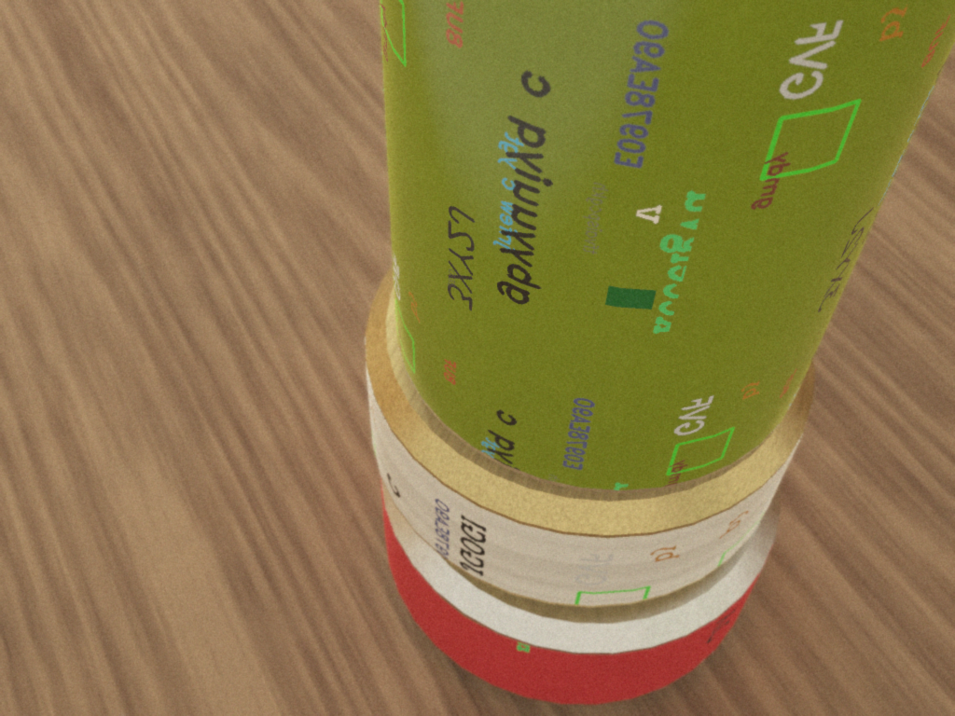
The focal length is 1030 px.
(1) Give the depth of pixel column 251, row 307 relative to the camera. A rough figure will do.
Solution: 29 centimeters
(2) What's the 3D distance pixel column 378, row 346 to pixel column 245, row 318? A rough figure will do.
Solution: 10 centimeters
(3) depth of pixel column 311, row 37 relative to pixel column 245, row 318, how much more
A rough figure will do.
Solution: 8 centimeters
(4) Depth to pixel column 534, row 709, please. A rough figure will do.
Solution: 22 centimeters
